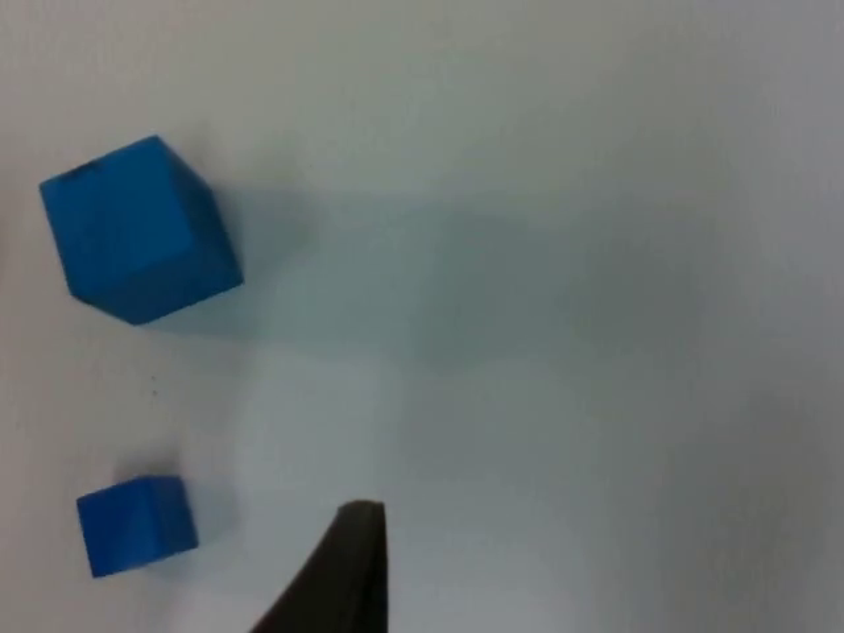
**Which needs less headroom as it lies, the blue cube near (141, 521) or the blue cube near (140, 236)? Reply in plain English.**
The blue cube near (141, 521) is less tall.

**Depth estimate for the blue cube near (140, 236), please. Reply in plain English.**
Somewhere near 11.2 inches.

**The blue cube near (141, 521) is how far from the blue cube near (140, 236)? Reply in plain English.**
Around 4.0 inches.

